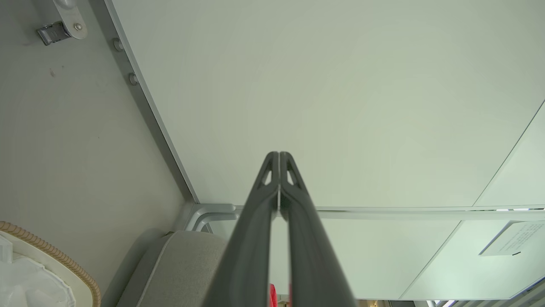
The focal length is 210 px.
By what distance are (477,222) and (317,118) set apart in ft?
2.64

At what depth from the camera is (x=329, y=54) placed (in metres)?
0.50

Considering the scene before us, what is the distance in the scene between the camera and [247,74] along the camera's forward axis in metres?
0.55

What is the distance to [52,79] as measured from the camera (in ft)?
1.35

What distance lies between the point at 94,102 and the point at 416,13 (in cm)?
78.4

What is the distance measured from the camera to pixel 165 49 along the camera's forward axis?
1.731 ft

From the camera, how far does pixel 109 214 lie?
21.26 inches

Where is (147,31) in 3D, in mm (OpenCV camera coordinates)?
(-311, -289, 505)

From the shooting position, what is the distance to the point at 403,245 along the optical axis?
92.4cm

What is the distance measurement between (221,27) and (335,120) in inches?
15.29

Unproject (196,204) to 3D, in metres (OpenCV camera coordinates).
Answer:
(-0.328, 0.247, 0.893)

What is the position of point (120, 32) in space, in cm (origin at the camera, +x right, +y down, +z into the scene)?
(-38.9, -29.3, 51.3)

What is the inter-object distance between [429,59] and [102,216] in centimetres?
90.4

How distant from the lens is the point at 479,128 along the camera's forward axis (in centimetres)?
56.6

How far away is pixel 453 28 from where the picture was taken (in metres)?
0.44

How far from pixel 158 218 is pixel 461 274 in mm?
1496

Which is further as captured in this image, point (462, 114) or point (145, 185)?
point (145, 185)

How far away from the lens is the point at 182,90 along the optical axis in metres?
0.59

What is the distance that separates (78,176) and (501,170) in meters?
1.18

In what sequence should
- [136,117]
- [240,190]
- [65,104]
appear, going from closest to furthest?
[65,104] → [136,117] → [240,190]

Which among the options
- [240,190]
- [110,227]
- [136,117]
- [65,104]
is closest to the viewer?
[65,104]

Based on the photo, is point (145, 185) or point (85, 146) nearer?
point (85, 146)
